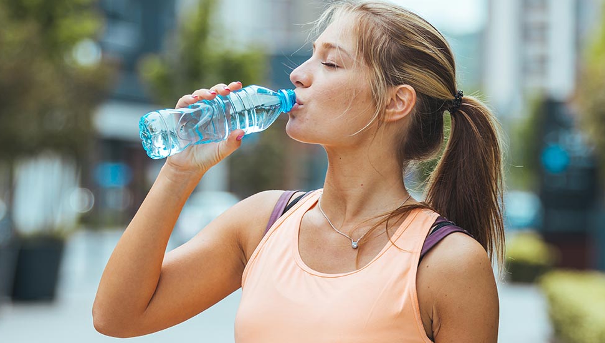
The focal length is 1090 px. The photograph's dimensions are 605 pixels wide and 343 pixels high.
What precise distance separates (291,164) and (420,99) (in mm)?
57068

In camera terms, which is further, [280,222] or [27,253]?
[27,253]

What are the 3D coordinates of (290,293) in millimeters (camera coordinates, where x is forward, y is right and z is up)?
(2124, -24, -238)

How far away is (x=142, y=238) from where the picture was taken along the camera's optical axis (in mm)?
2251

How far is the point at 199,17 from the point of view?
115 feet

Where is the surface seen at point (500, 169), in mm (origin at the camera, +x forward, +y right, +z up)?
(2398, 436, 5)

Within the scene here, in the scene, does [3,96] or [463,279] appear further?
[3,96]

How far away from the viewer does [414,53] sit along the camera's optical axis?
7.40ft

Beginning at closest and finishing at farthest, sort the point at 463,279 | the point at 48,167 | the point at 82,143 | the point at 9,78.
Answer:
the point at 463,279, the point at 9,78, the point at 82,143, the point at 48,167

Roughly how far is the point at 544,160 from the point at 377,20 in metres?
20.6

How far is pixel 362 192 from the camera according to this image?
2.31 metres

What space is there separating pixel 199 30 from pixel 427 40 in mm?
33340

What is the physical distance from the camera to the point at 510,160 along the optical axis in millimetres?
2912

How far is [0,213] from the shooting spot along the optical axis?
41.5m

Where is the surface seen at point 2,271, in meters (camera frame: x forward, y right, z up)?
(16.18, -4.48, -1.50)

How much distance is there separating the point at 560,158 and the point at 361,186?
2058 centimetres

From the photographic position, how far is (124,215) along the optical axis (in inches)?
2087

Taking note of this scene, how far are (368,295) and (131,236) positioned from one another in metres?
0.53

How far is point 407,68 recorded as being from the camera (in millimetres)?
2255

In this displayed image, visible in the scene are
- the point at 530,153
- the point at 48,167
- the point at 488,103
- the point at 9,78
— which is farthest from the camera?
the point at 530,153

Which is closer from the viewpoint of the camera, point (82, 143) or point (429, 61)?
point (429, 61)

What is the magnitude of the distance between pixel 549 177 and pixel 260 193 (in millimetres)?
20411

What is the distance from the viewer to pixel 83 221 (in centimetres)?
5022
